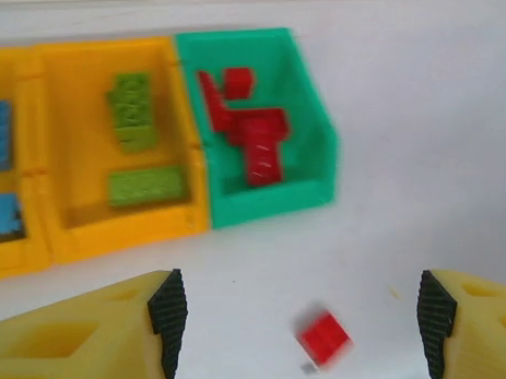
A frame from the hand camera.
Suppose a hand presses on the camera-view right side of the lime green brick at pixel <162, 184> and shoves it sideways; will the lime green brick at pixel <162, 184> go toward the gripper or away from the gripper?
Away from the gripper
To centre the lime green brick at pixel <162, 184> in a zoomed-in view, which direction should the view window pan, right or left?
Left
